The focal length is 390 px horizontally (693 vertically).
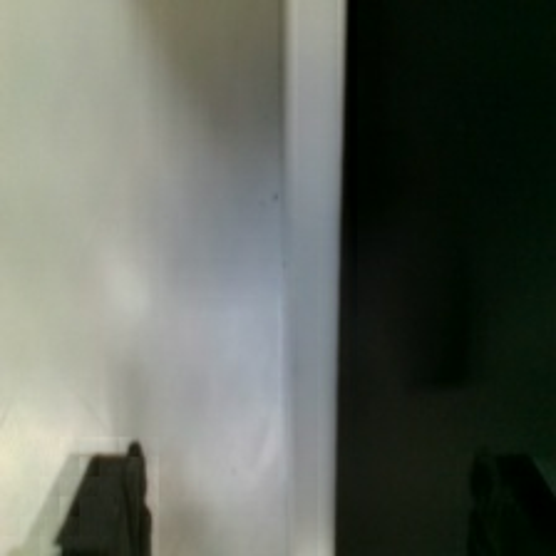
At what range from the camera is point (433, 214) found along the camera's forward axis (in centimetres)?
7.6

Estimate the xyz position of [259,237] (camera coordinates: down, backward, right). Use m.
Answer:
(-0.004, -0.085, -0.005)

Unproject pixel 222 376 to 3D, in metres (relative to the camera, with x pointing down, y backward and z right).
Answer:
(0.013, -0.091, -0.014)

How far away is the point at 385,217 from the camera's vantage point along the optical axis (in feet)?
0.249

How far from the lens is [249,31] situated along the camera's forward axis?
76 millimetres

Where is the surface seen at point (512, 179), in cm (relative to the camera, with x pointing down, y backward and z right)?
(-1.0, -7.8, 4.6)

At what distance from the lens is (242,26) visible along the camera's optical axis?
2.98 inches

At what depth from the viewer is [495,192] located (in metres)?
0.076

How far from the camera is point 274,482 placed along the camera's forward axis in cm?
9.8

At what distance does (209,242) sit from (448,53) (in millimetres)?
51

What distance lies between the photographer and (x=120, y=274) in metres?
0.084

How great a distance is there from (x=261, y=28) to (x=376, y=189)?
2.8cm

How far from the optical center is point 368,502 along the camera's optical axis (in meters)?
0.090

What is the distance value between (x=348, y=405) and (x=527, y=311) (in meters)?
0.039

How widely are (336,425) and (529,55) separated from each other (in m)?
0.059

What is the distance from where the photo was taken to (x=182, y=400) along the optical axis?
0.300ft

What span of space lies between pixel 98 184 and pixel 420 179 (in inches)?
2.51
